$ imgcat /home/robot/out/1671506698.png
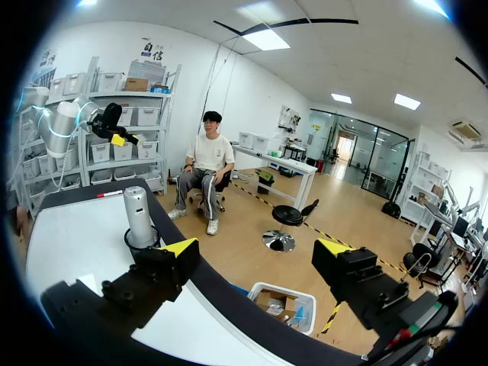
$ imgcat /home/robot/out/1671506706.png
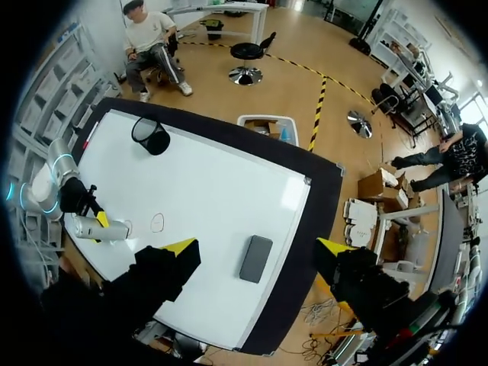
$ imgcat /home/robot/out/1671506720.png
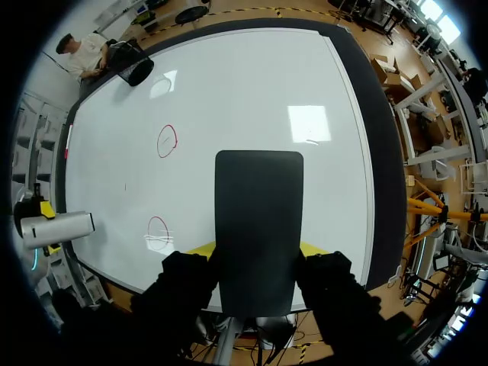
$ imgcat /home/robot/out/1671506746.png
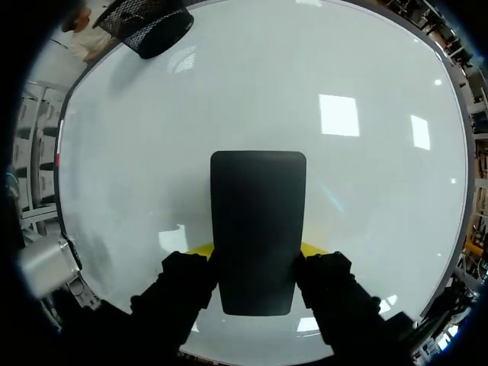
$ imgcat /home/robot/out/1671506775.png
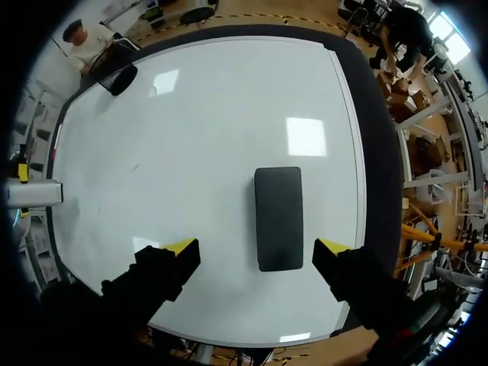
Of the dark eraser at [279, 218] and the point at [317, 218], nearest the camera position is the dark eraser at [279, 218].
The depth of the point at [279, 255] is 0.15 m.
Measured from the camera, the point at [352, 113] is 0.20 m away.
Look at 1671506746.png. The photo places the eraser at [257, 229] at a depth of 0.08 m.
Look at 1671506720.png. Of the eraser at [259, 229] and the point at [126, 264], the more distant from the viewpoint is the point at [126, 264].
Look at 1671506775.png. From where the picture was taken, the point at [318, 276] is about 0.18 m away.
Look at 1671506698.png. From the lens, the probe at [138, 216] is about 0.25 m away.
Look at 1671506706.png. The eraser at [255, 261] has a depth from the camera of 0.33 m.
